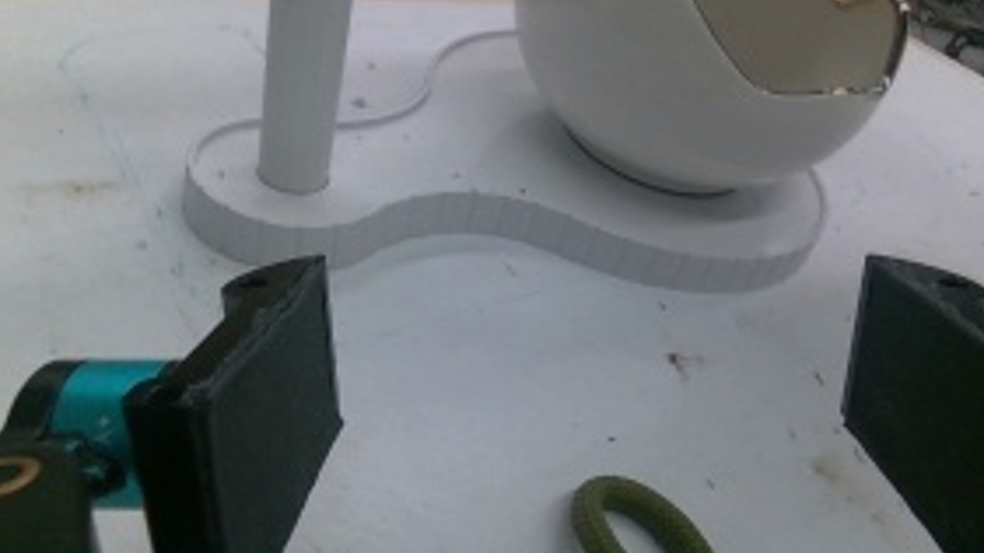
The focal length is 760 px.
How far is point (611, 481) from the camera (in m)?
0.18
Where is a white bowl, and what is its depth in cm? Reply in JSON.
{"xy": [691, 89], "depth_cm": 22.7}
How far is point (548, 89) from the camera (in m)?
0.26
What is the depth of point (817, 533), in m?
0.20
